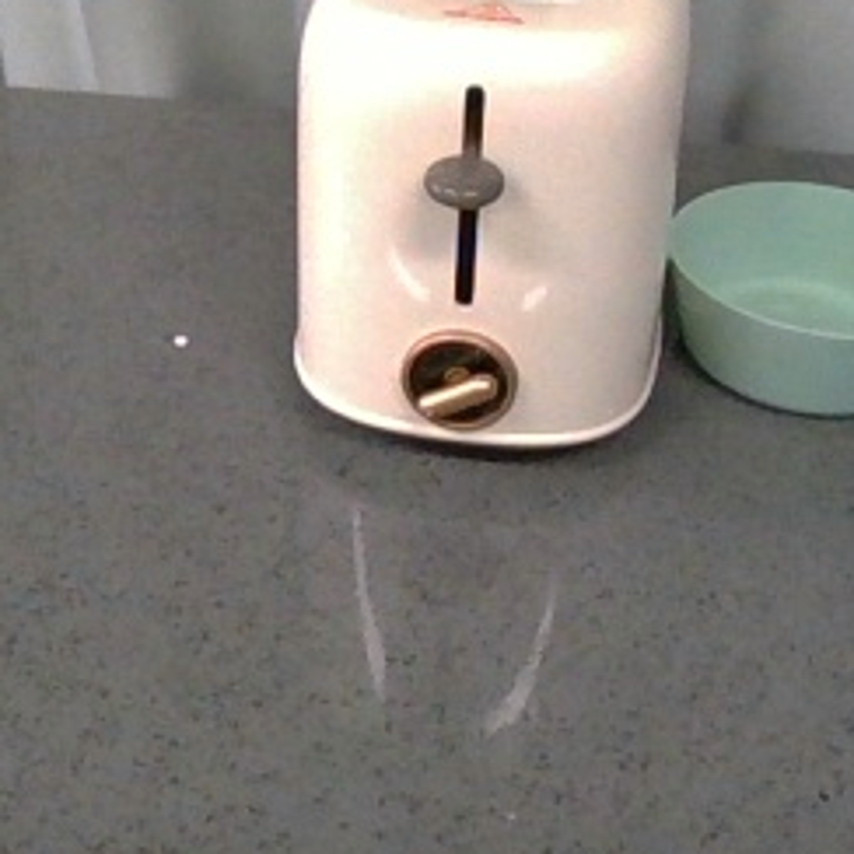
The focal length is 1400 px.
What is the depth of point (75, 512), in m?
0.48
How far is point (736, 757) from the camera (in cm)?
39.2
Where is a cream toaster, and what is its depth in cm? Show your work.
Location: (491, 127)
Endpoints: (300, 133), (672, 168)
Span in the image = √((672 − 300)² + (168 − 133)²) = 374 px
Real span ≈ 12.2 cm
Depth = focal length × real span ÷ span in the image = 1400 × 12.2 ÷ 374 = 45.7 cm
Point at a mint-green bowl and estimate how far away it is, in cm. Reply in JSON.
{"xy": [817, 295], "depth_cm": 59.9}
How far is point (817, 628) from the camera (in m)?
0.44
